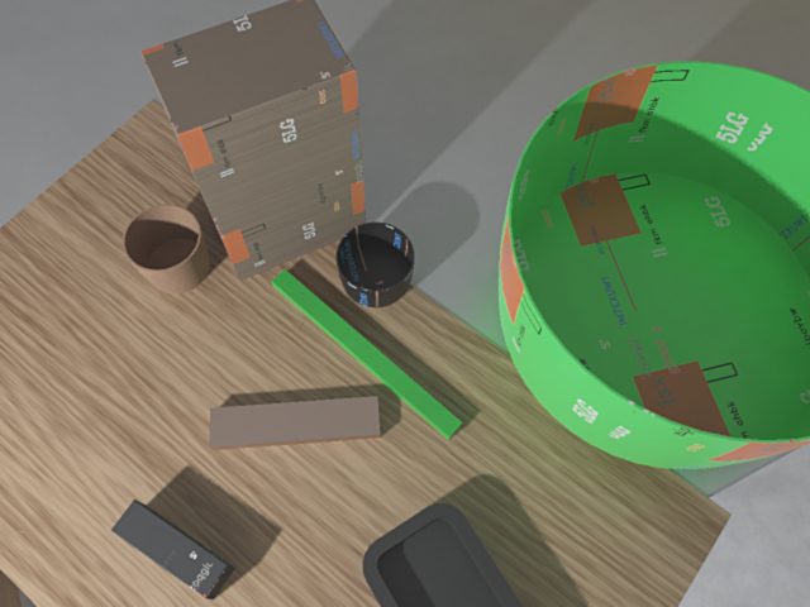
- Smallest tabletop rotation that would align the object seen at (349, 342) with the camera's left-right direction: 42 deg
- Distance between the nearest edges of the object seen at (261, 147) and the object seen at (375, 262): 1.1 centimetres
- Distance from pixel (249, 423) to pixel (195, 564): 8.9 centimetres
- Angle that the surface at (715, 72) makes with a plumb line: 1 deg
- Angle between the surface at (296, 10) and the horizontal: 0 deg
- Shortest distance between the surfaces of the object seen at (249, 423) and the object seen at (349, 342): 1.1 centimetres
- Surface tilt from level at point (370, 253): 0 deg
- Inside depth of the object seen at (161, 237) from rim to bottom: 3.9 centimetres
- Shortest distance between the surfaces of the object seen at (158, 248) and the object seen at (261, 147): 1.0 centimetres
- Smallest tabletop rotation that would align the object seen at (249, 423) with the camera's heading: 84 deg
